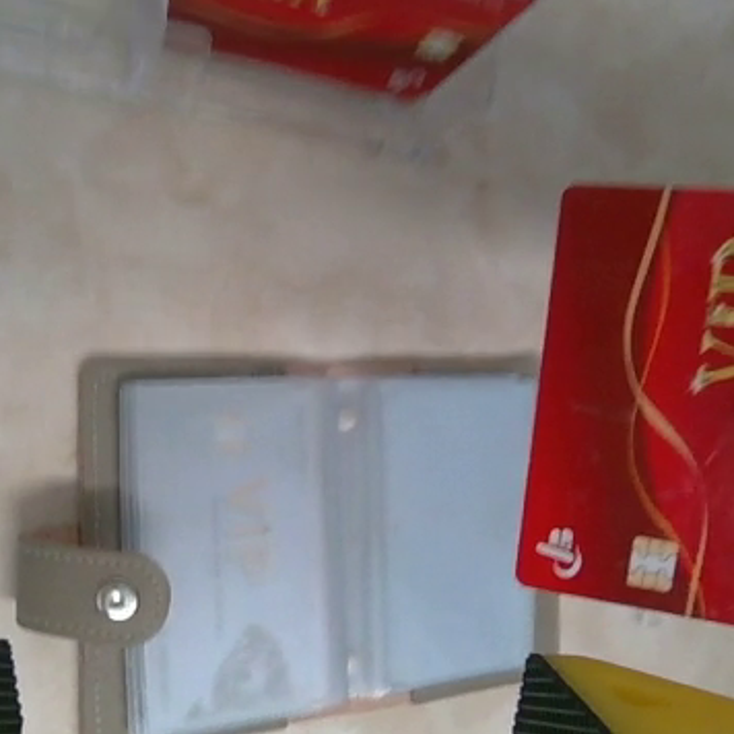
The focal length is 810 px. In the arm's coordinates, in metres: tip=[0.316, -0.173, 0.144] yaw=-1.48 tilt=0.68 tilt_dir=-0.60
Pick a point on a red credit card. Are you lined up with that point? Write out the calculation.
Red credit card: at (658, 510)
Going straight down, the gripper lands at: (55, 559)
Offset right in the picture ≈ 0.099 m
Offset up in the picture ≈ 0.015 m
Picture right, in the arm's axes = (cos(yaw), sin(yaw)) = (cos(-1.48), sin(-1.48)) = (0.091, -0.996)
Picture up, in the arm's axes = (-sin(yaw), cos(yaw)) = (0.996, 0.091)
Move = offset right · picture right + offset up · picture up = 0.099 · (0.091, -0.996) + 0.015 · (0.996, 0.091) = (0.024, -0.097) m
Goal = tip + move = (0.316, -0.173) + (0.024, -0.097) = (0.340, -0.270) m
Length of the move = √(0.024² + (-0.097)²) = 0.100 m
Lined up (within 0.02 m)? 0.100 ≥ 0.02, so no
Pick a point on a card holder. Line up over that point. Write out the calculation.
Card holder: at (388, 598)
Going straight down, the gripper lands at: (55, 559)
Offset right in the picture ≈ 0.102 m
Offset up in the picture ≈ -0.018 m
Picture right, in the arm's axes = (cos(yaw), sin(yaw)) = (cos(-1.48), sin(-1.48)) = (0.091, -0.996)
Picture up, in the arm's axes = (-sin(yaw), cos(yaw)) = (0.996, 0.091)
Move = offset right · picture right + offset up · picture up = 0.102 · (0.091, -0.996) + (-0.018) · (0.996, 0.091) = (-0.009, -0.103) m
Goal = tip + move = (0.316, -0.173) + (-0.009, -0.103) = (0.307, -0.276) m
Length of the move = √((-0.009)² + (-0.103)²) = 0.103 m
Lined up already (within 0.02 m)? 0.103 ≥ 0.02, so no
